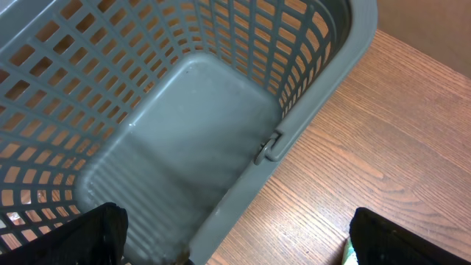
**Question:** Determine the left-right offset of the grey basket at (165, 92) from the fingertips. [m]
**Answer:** left by 0.133 meters

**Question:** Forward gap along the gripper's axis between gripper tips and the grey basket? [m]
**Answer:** about 0.368 meters

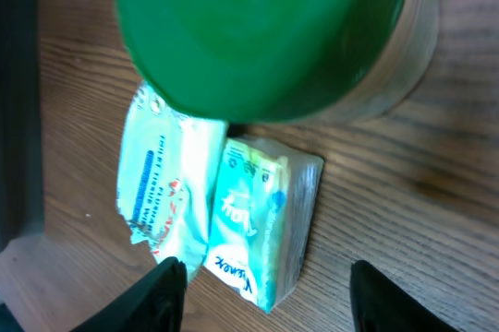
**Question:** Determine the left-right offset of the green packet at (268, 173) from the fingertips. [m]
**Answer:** left by 0.003 meters

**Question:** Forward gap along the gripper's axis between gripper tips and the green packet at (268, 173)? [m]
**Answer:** about 0.041 meters

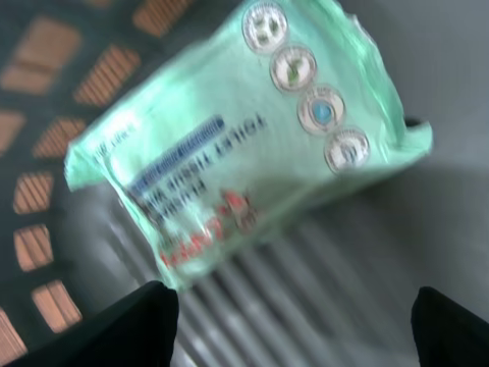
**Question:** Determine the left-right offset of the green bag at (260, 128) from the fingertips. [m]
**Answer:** left by 0.009 meters

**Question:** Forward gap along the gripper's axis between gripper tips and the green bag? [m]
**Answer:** about 0.034 meters

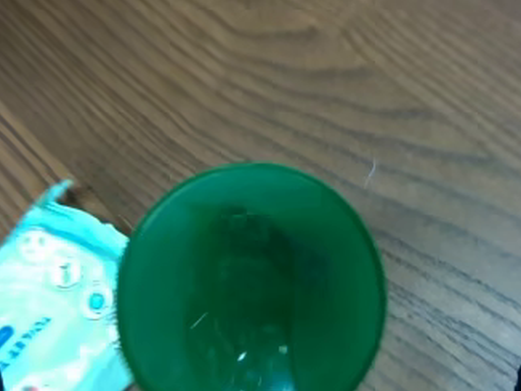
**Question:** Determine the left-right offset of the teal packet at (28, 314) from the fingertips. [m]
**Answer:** left by 0.085 meters

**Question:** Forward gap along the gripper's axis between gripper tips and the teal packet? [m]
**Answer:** about 0.076 meters

